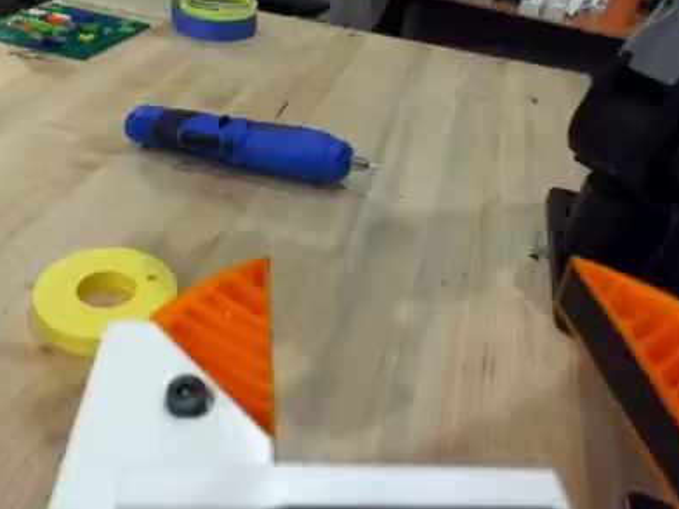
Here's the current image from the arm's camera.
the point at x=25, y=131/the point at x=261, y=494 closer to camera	the point at x=261, y=494
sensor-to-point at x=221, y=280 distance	17 cm
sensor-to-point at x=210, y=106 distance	67 cm
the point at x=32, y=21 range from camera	79 cm
